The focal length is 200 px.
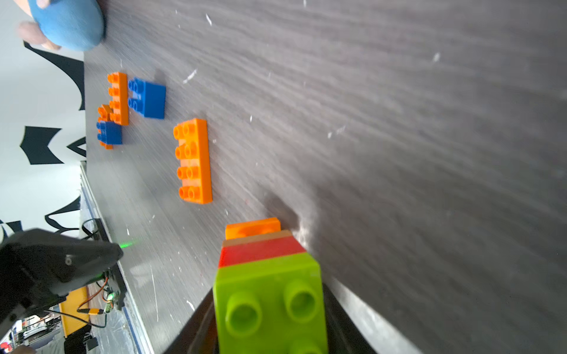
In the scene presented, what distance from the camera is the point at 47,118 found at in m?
0.502

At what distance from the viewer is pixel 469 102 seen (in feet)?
0.215

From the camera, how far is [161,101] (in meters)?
0.202

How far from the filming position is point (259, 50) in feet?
0.390

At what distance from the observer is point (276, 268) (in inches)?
2.64

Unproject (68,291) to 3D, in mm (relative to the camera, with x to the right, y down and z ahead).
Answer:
(-201, 103, 192)

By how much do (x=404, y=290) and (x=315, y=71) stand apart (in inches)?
3.92

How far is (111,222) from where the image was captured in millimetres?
423

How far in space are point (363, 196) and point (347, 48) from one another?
2.41 inches

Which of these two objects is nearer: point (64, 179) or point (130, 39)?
point (130, 39)

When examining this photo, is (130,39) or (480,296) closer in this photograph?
(480,296)

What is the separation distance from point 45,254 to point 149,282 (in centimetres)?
15.2

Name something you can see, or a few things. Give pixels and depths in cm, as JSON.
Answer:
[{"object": "loose orange oblong plate", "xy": [193, 161], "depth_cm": 16.3}]

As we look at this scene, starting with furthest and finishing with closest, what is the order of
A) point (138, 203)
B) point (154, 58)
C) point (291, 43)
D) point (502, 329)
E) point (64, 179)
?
point (64, 179)
point (138, 203)
point (154, 58)
point (291, 43)
point (502, 329)

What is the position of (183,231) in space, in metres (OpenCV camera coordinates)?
(-0.096, 0.053, 0.209)

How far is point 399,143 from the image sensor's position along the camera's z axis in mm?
78

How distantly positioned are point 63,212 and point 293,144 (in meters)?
0.881

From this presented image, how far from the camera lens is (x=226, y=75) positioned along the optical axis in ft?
0.458
